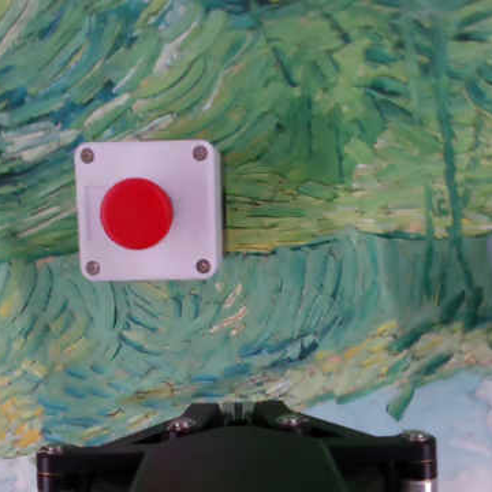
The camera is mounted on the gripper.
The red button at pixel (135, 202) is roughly 3 centimeters across.
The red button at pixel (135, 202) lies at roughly 30 centimeters from the camera.
